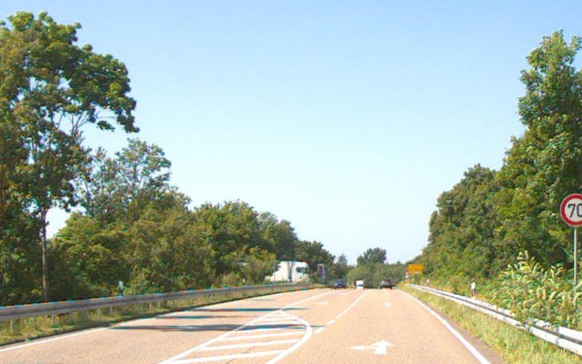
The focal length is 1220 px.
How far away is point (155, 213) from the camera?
78508 mm

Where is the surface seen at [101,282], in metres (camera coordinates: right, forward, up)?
(-9.62, 63.09, -4.89)

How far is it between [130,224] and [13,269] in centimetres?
3265

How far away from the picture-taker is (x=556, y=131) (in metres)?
41.1

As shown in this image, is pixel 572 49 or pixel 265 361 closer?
pixel 265 361

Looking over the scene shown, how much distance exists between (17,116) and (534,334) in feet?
85.1

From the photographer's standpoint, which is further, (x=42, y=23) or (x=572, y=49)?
(x=42, y=23)

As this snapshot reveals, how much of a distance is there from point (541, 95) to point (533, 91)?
0.62m

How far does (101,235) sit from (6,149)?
17.1 meters

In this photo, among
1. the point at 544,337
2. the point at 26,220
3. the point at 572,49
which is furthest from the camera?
the point at 26,220

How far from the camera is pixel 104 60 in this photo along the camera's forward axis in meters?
55.4

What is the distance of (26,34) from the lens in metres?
53.2

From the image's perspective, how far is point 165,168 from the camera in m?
77.5

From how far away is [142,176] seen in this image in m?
78.1

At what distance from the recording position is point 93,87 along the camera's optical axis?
5326 cm

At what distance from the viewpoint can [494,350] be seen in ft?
81.6

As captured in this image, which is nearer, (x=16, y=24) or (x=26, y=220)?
(x=26, y=220)

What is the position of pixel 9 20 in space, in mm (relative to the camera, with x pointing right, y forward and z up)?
(-11745, 53213, 6394)

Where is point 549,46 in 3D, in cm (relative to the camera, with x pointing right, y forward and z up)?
(898, 4212, 450)

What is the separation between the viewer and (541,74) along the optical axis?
137ft

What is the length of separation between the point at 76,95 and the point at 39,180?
8827 millimetres

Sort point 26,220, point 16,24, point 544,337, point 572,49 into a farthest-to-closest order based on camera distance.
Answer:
point 16,24 > point 26,220 > point 572,49 > point 544,337

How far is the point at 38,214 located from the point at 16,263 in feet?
6.05
